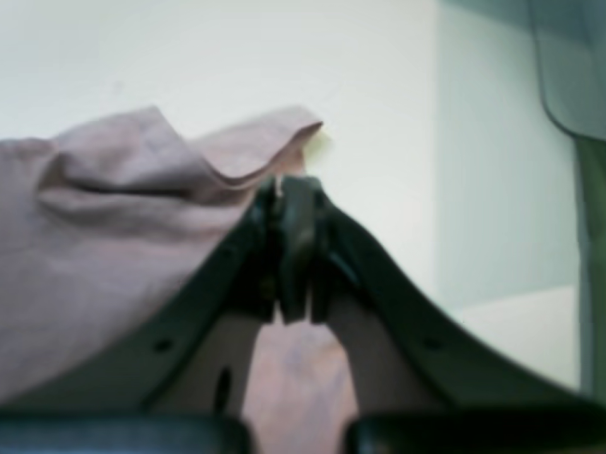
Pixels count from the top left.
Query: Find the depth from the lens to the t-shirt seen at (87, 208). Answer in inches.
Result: That's 7.6 in.
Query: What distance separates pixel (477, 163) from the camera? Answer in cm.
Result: Maybe 28.6 cm.
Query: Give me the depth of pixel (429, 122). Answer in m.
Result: It's roughly 0.291 m from the lens.
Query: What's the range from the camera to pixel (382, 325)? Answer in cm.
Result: About 6.4 cm from the camera.
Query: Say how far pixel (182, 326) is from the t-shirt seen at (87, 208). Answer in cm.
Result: About 16.5 cm.
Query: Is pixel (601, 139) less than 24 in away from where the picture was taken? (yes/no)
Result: yes
